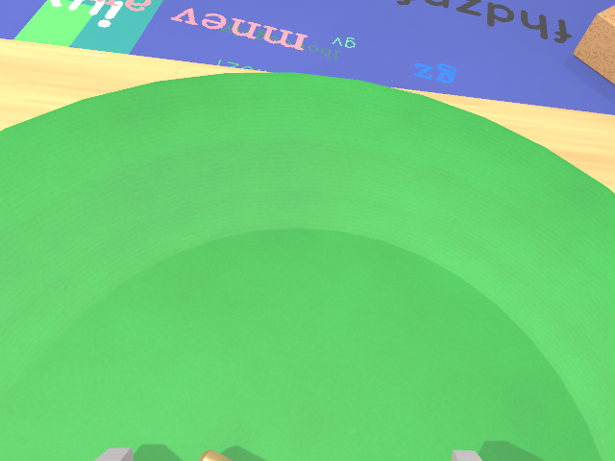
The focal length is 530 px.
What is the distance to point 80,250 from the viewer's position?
5.97 inches

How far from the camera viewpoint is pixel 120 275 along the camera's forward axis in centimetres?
15.3

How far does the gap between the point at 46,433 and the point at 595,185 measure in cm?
17.5

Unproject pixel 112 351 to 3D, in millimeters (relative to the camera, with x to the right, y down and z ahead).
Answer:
(-50, 31, 141)

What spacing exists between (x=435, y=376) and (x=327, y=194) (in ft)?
0.21

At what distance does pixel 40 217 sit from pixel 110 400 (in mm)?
55

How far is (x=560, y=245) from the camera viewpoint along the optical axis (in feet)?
0.54

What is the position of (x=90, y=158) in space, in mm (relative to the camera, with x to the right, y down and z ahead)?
(-64, -21, 162)

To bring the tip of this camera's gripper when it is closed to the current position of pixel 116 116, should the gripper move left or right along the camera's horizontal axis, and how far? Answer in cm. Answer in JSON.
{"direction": "left", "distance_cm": 5.6}

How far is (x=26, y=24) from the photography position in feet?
0.70

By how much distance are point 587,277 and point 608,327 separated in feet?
0.05

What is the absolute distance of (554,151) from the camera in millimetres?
206

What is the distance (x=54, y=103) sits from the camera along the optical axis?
192mm

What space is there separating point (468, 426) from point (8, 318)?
0.400 ft

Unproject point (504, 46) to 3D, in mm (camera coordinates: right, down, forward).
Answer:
(91, -85, 242)

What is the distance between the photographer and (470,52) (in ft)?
0.78

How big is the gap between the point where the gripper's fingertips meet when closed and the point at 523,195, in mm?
111

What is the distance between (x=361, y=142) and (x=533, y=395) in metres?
0.09

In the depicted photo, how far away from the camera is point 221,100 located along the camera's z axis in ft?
0.59

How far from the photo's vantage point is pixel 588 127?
21.6cm
